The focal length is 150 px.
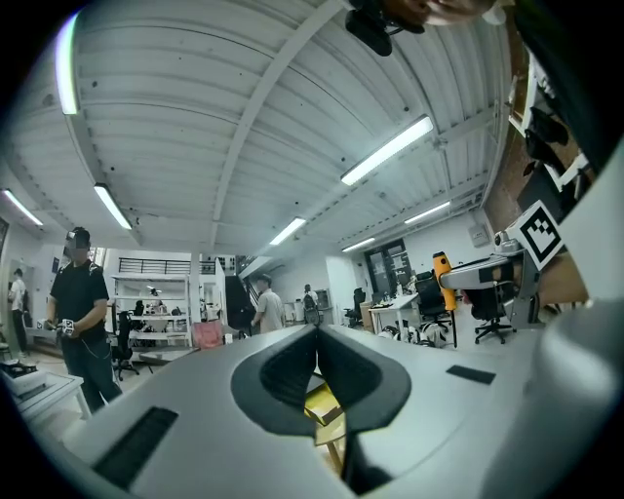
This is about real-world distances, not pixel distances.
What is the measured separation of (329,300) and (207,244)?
3930 mm

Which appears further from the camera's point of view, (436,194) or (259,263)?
(259,263)

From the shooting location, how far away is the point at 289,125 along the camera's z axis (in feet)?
4.202

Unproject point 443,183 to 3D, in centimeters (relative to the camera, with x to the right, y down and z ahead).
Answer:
(283.1, -150.0, 249.7)

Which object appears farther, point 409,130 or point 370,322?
point 370,322

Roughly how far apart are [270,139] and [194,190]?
143.3 cm

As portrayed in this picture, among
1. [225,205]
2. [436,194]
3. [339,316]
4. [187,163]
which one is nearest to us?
[187,163]

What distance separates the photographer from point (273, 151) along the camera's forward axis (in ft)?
5.149

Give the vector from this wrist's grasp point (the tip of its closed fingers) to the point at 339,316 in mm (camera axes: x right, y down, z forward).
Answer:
(763, 1966, 4238)

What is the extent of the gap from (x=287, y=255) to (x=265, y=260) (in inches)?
36.55

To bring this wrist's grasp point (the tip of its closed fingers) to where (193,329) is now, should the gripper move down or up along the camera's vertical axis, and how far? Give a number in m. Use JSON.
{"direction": "down", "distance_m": 1.691}

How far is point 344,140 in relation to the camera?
5.124 ft

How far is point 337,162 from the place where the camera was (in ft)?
6.203

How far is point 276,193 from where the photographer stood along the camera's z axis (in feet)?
7.653

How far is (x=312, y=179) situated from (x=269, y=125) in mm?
1052

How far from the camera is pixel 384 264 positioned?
502.9cm

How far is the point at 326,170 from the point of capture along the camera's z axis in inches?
79.28

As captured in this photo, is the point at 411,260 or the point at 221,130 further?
the point at 411,260

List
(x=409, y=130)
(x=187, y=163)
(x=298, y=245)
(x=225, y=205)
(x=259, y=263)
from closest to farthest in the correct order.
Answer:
(x=409, y=130)
(x=187, y=163)
(x=225, y=205)
(x=298, y=245)
(x=259, y=263)

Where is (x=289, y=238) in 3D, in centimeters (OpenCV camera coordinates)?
(-73.2, -37.1, 414.6)

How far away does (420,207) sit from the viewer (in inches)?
130.16

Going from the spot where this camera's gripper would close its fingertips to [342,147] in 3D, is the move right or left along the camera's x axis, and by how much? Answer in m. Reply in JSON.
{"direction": "right", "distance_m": 0.348}

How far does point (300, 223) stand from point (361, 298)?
108.79 inches

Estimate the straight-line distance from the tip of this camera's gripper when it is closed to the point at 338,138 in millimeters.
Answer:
2025

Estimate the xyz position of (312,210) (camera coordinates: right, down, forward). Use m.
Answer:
(-0.051, -0.861, 3.009)

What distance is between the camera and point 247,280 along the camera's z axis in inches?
260.95

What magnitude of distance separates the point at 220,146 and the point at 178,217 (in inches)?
64.08
